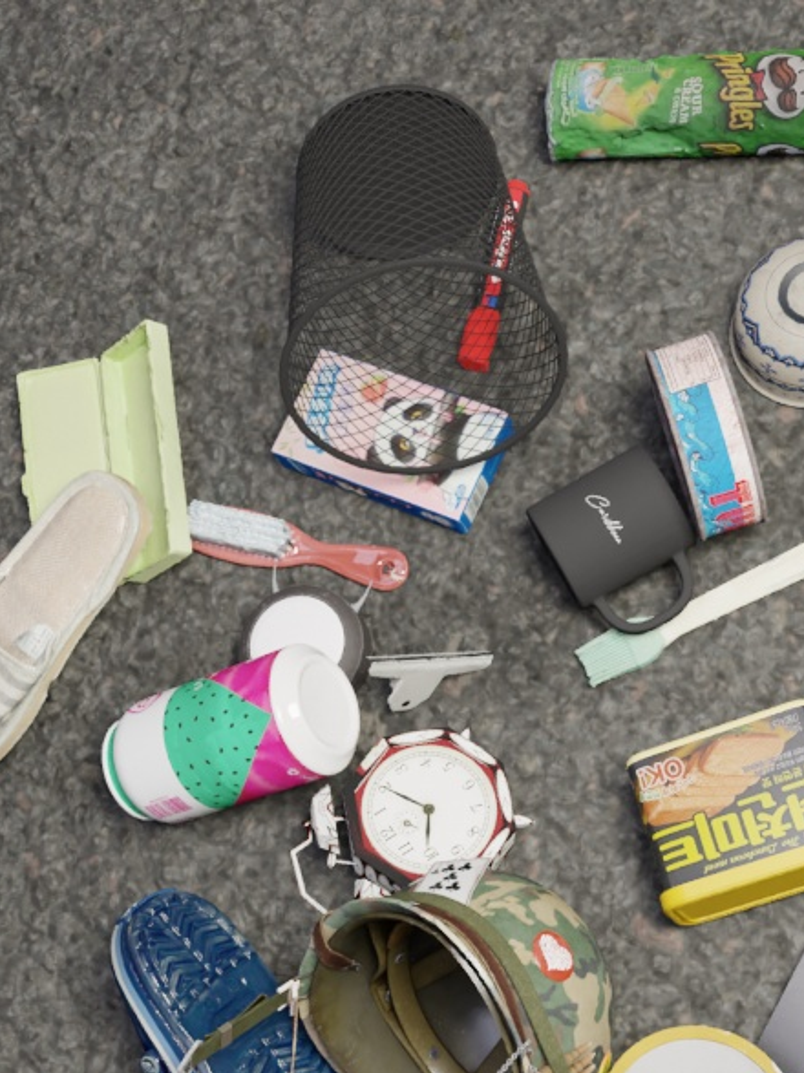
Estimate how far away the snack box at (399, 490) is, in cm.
119.7
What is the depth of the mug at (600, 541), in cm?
111.7
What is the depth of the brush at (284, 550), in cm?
119.6
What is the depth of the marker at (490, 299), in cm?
121.7
